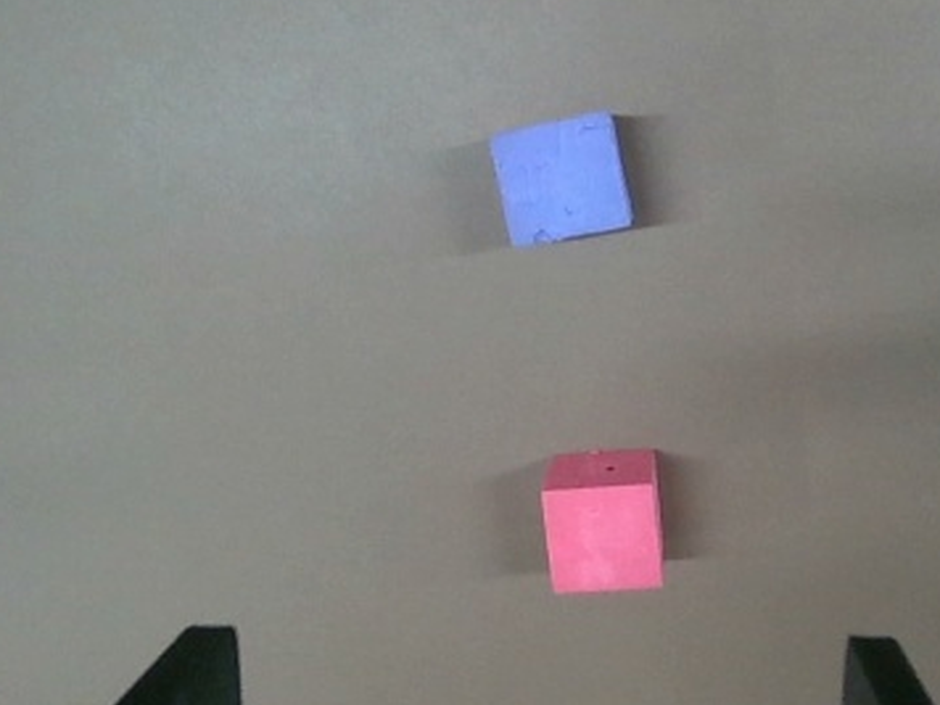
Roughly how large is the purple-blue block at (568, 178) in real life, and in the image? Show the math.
True size: about 6.3 cm
Edge pixels: (500, 192), (621, 168)
Apparent size = sqrt((621 - 500)^2 + (192 - 168)^2) = 123 px
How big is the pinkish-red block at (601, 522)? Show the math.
True size: about 7.8 cm
Edge pixels: (597, 451), (606, 591)
Apparent size = sqrt((606 - 597)^2 + (591 - 451)^2) = 140 px
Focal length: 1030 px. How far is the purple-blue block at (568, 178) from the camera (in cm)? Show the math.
Depth = focal length * true size / apparent size = 1030 * 6.3 / 123 = 52.8 cm
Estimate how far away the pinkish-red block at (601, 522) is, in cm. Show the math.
Depth = focal length * true size / apparent size = 1030 * 7.8 / 140 = 57.4 cm
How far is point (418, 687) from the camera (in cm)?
63.5
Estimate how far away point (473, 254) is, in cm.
58.7
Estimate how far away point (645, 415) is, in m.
0.598
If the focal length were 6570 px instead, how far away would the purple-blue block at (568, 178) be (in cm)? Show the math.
Depth = focal length * true size / apparent size = 6570 * 6.3 / 123 = 336.5 cm
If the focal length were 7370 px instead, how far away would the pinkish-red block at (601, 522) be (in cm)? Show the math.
Depth = focal length * true size / apparent size = 7370 * 7.8 / 140 = 410.6 cm
